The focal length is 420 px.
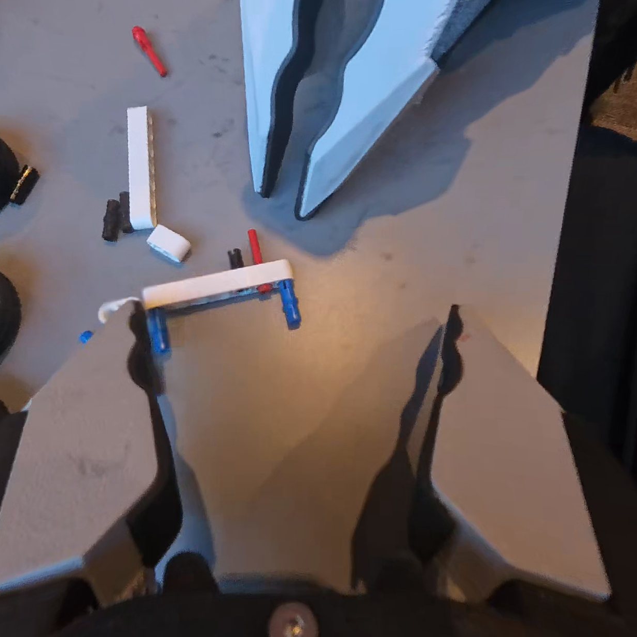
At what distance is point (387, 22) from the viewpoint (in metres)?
0.124

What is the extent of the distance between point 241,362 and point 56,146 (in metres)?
0.123

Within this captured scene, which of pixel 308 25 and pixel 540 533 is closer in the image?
pixel 540 533

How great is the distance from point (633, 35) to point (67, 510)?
1006 millimetres

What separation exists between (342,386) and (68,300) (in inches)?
4.27

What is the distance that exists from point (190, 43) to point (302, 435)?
0.591ft

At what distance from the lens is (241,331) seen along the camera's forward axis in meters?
0.154

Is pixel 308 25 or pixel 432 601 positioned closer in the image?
pixel 432 601

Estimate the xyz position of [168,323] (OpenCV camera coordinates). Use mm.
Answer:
(-57, 2, 154)

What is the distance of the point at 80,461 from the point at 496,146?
0.188 m

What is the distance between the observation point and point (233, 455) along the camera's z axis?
0.141m

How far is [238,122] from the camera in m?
0.182

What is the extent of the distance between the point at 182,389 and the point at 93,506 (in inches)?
3.28

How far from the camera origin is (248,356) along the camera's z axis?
152 millimetres

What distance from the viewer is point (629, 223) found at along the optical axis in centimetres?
27.2

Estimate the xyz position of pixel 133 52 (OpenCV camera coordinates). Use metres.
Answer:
(-0.084, -0.119, 0.190)

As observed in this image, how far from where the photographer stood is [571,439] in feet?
0.268

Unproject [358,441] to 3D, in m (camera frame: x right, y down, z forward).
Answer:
(0.014, 0.044, 0.144)

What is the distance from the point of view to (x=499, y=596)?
2.40 inches

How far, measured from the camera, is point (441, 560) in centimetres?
7.0
